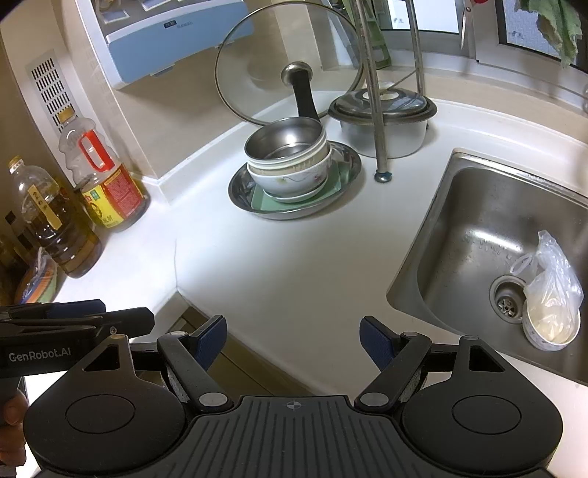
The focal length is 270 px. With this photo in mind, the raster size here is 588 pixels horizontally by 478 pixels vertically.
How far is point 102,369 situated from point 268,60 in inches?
28.98

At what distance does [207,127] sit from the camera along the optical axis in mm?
530

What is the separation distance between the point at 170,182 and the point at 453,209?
0.565 m

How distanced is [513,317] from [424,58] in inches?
24.33

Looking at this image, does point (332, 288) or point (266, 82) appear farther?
point (266, 82)

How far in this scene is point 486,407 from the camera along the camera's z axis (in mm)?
46

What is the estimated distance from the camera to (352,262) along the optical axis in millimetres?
315

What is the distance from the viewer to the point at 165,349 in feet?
0.259

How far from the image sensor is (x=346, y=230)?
0.352 meters

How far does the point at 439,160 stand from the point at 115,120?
619mm

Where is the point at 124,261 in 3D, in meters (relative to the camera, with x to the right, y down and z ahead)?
(-0.303, 0.013, 0.431)

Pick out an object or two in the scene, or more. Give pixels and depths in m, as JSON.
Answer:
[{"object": "stacked bowls", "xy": [289, 162], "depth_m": 0.328}, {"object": "white countertop", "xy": [294, 265], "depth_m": 0.332}, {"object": "green plate", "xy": [265, 201], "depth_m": 0.412}, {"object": "steel dish", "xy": [239, 188], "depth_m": 0.435}]

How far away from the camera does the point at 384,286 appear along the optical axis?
28.2 cm

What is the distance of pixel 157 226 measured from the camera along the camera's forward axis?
479mm

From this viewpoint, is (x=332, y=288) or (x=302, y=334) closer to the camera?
(x=302, y=334)

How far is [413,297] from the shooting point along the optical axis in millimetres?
281

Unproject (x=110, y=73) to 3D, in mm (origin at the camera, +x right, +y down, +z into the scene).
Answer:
(-297, -294, 300)

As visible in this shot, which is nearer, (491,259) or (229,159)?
(491,259)
